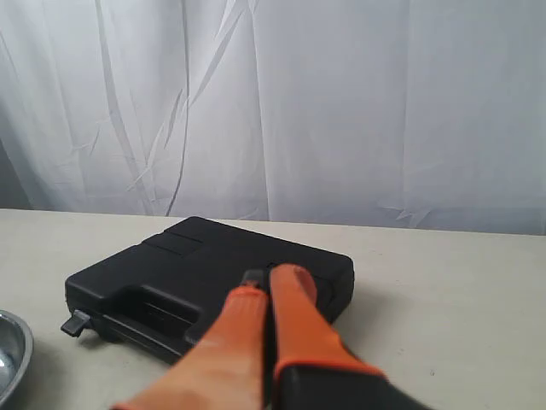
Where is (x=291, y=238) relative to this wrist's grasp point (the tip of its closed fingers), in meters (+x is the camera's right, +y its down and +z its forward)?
(0.032, 0.051, 0.558)

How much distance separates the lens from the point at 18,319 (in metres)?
0.44

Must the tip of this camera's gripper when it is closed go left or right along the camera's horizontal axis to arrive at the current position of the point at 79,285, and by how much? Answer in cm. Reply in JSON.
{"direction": "left", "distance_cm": 20.4}

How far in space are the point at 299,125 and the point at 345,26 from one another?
0.18 m

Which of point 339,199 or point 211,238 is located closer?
point 211,238

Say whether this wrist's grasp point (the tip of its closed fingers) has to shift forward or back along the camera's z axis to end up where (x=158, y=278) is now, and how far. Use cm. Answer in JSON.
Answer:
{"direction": "forward", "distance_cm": 33.3}

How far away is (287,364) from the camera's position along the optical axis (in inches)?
2.84

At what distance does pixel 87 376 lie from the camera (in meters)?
0.42

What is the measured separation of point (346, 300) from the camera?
1.561ft

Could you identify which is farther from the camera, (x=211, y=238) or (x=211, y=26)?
(x=211, y=26)

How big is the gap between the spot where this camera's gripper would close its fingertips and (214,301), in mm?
304

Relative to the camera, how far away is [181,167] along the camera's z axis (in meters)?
0.86

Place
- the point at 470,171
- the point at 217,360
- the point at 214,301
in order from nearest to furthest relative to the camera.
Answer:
the point at 217,360, the point at 214,301, the point at 470,171

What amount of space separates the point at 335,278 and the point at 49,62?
29.62 inches

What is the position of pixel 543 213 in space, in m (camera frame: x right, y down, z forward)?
(0.445, 0.042, 0.697)

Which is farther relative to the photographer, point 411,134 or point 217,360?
point 411,134

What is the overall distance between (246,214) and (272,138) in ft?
0.56

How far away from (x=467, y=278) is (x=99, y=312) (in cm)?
44.2

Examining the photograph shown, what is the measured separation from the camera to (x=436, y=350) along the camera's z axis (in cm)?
42.3

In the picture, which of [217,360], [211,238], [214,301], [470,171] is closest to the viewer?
[217,360]

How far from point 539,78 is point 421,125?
178 mm

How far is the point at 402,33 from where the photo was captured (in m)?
0.67

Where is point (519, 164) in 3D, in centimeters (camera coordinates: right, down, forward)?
(39.7, -3.7, 68.2)

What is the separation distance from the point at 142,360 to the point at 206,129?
483 millimetres

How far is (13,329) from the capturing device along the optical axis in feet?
1.43

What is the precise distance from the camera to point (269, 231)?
0.71 metres

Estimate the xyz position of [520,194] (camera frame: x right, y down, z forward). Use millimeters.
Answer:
(409, 11, 697)
